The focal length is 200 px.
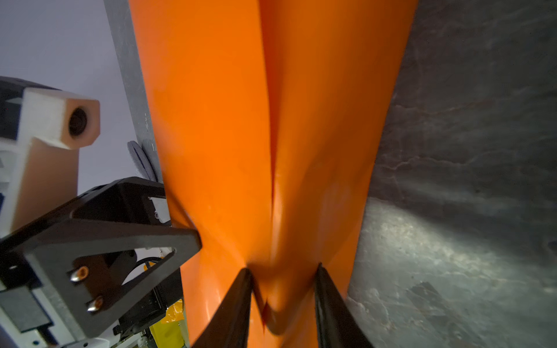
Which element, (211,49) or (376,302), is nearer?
(211,49)

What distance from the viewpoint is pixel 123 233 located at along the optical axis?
116mm

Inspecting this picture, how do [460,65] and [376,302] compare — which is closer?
[460,65]

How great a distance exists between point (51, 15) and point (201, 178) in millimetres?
672

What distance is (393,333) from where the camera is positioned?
0.130 m

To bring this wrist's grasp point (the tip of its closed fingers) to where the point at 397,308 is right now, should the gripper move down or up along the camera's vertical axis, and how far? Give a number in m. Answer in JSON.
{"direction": "down", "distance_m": 0.033}

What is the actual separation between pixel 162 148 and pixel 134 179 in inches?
3.27

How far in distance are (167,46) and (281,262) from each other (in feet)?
0.323

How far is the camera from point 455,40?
0.260 feet

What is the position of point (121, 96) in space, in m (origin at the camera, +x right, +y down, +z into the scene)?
(-0.444, -0.184, 0.538)

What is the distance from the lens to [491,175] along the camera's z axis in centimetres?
8.1

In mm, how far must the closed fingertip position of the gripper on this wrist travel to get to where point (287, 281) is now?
15

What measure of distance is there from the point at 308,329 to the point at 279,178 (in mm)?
84

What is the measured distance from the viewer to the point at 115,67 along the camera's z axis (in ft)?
1.699

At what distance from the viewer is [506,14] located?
0.069m

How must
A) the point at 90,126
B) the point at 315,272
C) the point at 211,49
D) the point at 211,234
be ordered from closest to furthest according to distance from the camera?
the point at 211,49
the point at 315,272
the point at 211,234
the point at 90,126

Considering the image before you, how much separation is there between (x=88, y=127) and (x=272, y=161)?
15.6 centimetres

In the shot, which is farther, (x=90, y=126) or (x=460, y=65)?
(x=90, y=126)

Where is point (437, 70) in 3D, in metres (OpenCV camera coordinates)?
(0.068, -0.039, 0.085)

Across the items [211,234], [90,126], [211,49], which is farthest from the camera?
[90,126]

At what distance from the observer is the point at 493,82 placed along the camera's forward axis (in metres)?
0.075

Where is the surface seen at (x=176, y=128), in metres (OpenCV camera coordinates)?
(-0.056, -0.019, 0.104)

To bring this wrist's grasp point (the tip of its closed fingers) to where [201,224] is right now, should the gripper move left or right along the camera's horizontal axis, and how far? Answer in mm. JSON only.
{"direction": "left", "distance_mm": 49}

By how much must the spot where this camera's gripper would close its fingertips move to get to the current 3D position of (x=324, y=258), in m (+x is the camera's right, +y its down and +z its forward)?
(0.022, -0.008, 0.002)

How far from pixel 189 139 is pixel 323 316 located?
0.092 m

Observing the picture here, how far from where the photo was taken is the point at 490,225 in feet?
0.278

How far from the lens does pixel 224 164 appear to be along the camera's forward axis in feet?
0.273
